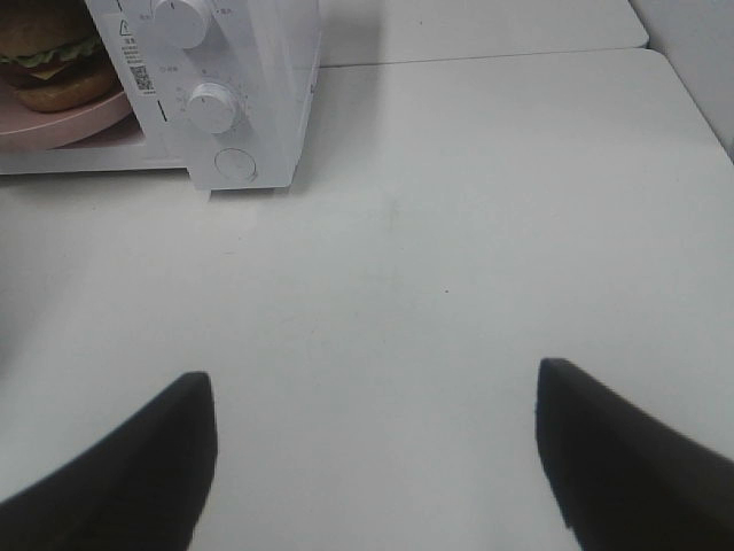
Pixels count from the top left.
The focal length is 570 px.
Say whether point column 122, row 149 sits closer to the lens than point column 119, row 36 does.
A: Yes
B: No

B

Need depth of point column 711, row 316 from the camera.
A: 410 mm
B: 868 mm

A

Which is further off, point column 577, row 326 or point column 444, row 181?
A: point column 444, row 181
B: point column 577, row 326

A

depth of point column 618, row 300
A: 247 mm
B: 425 mm
C: 1263 mm
D: 733 mm

B

Is it more than 300 mm from the camera to point column 251, row 79?
A: Yes
B: No

A

Estimate how far point column 618, row 300 lies from point column 711, row 316 in the physical scene.
A: 61 mm
B: 37 mm
C: 102 mm

A

